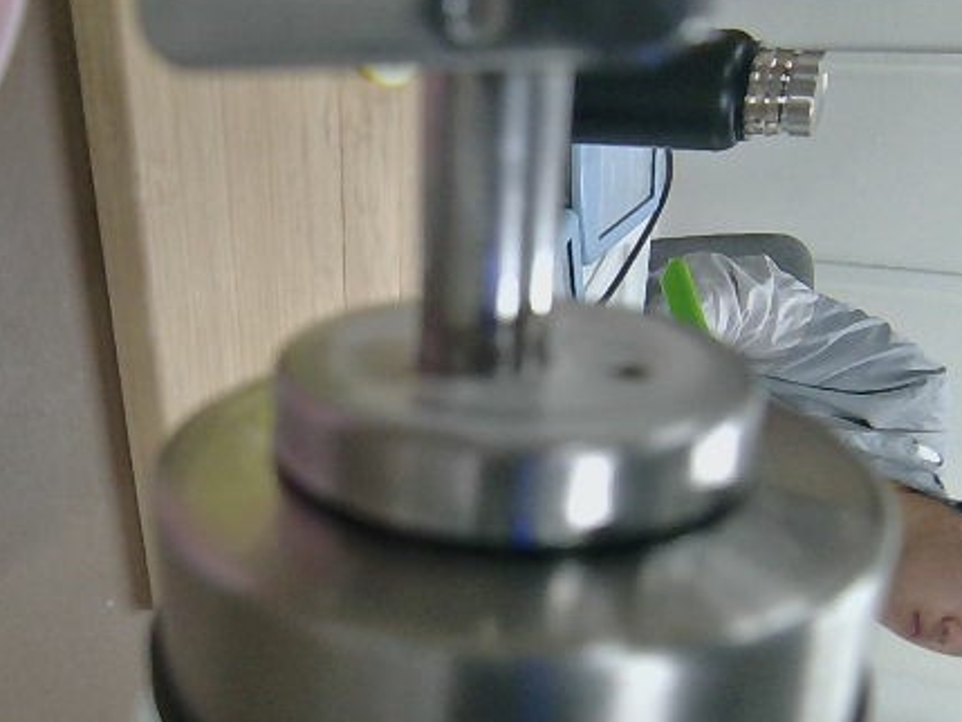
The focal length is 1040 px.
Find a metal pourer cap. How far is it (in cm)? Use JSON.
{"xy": [785, 79], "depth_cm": 61.2}
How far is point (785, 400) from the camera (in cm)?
131.1
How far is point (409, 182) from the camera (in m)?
0.42
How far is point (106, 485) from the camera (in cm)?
32.5
